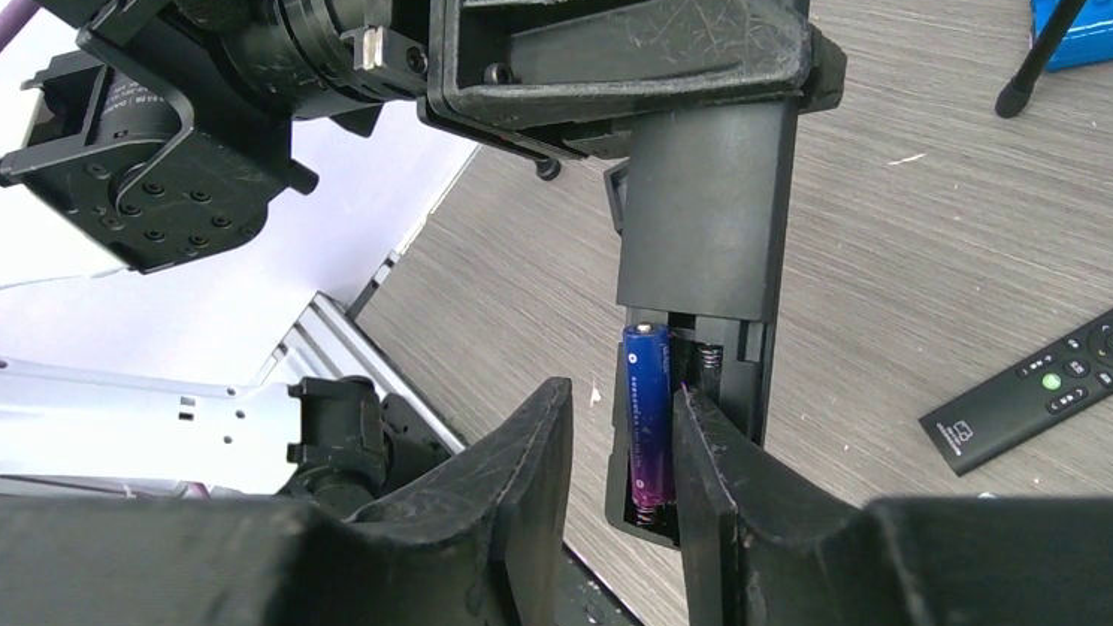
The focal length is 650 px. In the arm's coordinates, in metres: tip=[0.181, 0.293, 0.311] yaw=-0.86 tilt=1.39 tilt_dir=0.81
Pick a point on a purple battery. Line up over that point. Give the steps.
Purple battery: at (647, 429)
Spot straight below the gripper: (620, 399)
Offset right in the image ≈ 0.005 m
Offset up in the image ≈ -0.007 m
Image right, in the arm's axes = (cos(yaw), sin(yaw)) = (cos(-0.86), sin(-0.86)) = (0.652, -0.758)
Image up, in the arm's axes = (-sin(yaw), cos(yaw)) = (0.758, 0.652)
Move = offset right × image right + offset up × image up = 0.005 × (0.652, -0.758) + (-0.007) × (0.758, 0.652) = (-0.002, -0.008) m
Goal = tip + move = (0.181, 0.293) + (-0.002, -0.008) = (0.179, 0.285) m
Length of the move = √((-0.002)² + (-0.008)²) = 0.008 m
Lined up to begin with (within 0.02 m)? 0.008 < 0.02, so yes
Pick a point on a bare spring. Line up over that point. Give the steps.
Bare spring: at (710, 359)
Spot straight below the gripper: (620, 399)
Offset right in the image ≈ 0.023 m
Offset up in the image ≈ 0.005 m
Image right, in the arm's axes = (cos(yaw), sin(yaw)) = (cos(-0.86), sin(-0.86)) = (0.652, -0.758)
Image up, in the arm's axes = (-sin(yaw), cos(yaw)) = (0.758, 0.652)
Move = offset right × image right + offset up × image up = 0.023 × (0.652, -0.758) + 0.005 × (0.758, 0.652) = (0.019, -0.014) m
Goal = tip + move = (0.181, 0.293) + (0.019, -0.014) = (0.200, 0.279) m
Length of the move = √(0.019² + (-0.014)²) = 0.024 m
Lined up to begin with (within 0.02 m)? 0.024 ≥ 0.02, so no
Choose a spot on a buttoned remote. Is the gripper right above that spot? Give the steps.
Buttoned remote: at (1070, 377)
Spot straight below the gripper: (620, 399)
Offset right in the image ≈ 0.127 m
Offset up in the image ≈ 0.086 m
Image right, in the arm's axes = (cos(yaw), sin(yaw)) = (cos(-0.86), sin(-0.86)) = (0.652, -0.758)
Image up, in the arm's axes = (-sin(yaw), cos(yaw)) = (0.758, 0.652)
Move = offset right × image right + offset up × image up = 0.127 × (0.652, -0.758) + 0.086 × (0.758, 0.652) = (0.148, -0.040) m
Goal = tip + move = (0.181, 0.293) + (0.148, -0.040) = (0.329, 0.253) m
Length of the move = √(0.148² + (-0.040)²) = 0.153 m
Lined up (within 0.02 m)? 0.153 ≥ 0.02, so no
